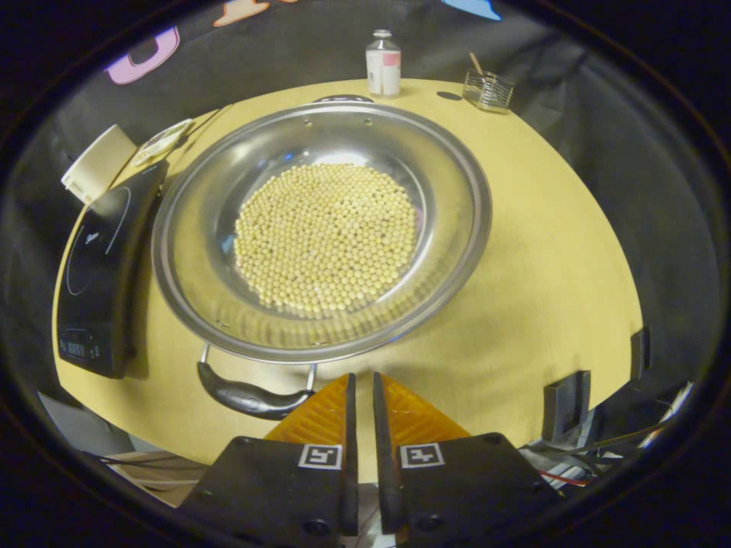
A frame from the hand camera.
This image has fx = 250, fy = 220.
Q: At what distance from the camera does the wooden table seen at (550,259) appear?
A: around 205 millimetres
Q: Checking: how far is point (382,271) from my camera right now?
A: around 199 millimetres
Q: Looking from the camera, how much further away is point (290,134) than point (449,147)?
A: around 53 millimetres
